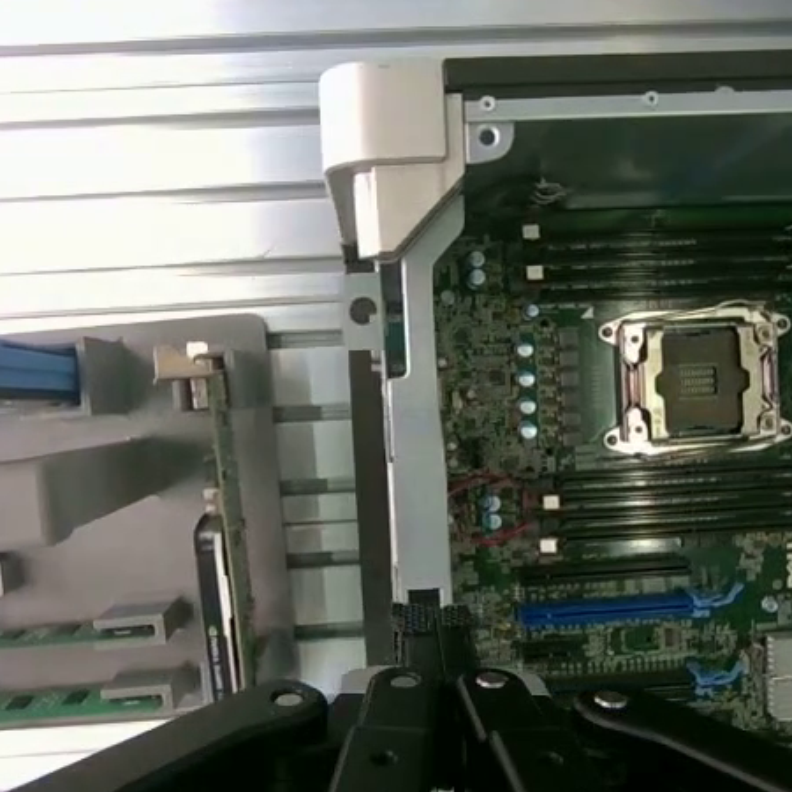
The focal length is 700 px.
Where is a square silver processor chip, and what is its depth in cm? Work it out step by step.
Pixel: (699, 381)
Opposite edges: (621, 382), (777, 375)
Size in the image = sqrt((777 - 621)**2 + (382 - 375)**2) = 156 px
Physical size ~ 8.2 cm
Distance from the camera = focal length * physical size / size in the image = 700 * 8.2 / 156 = 36.8 cm
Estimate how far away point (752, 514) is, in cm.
36.1
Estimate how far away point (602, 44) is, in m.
0.366
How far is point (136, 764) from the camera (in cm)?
8.2
